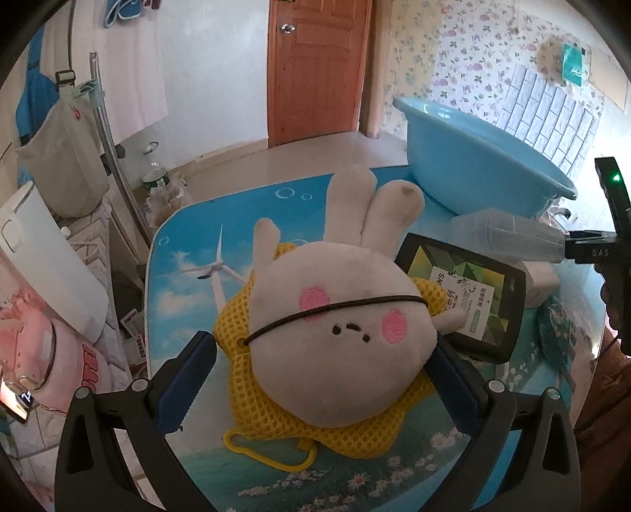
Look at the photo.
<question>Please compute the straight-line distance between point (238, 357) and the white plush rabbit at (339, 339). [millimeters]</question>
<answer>43</answer>
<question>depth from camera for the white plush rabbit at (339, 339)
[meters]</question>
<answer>0.072</answer>
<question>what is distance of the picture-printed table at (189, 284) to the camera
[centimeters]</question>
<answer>15.3</answer>
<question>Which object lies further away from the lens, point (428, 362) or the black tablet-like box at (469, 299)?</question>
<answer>black tablet-like box at (469, 299)</answer>
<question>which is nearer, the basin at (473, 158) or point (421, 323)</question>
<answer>point (421, 323)</answer>
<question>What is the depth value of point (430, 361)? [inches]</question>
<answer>3.4</answer>
